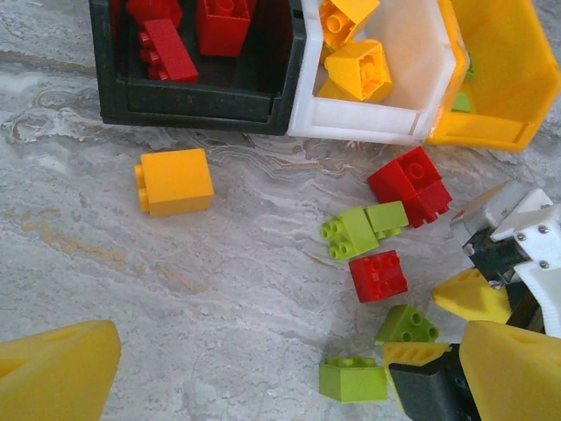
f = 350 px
- From the viewpoint of someone facing the lens, which side is the single orange-yellow brick at (176, 181) on when compared to the red double brick at (412, 184), left or right?
- Right.
- In the picture, if the single orange-yellow brick at (176, 181) slid a little to the right, would the sideways gap between the single orange-yellow brick at (176, 181) and the lime green flat-lying brick at (352, 381) widen?
- No.
- In normalised coordinates running from -1 at the left edge to +1 at the right edge, is the red double brick at (412, 184)'s horizontal coordinate positive or negative?
- Positive.
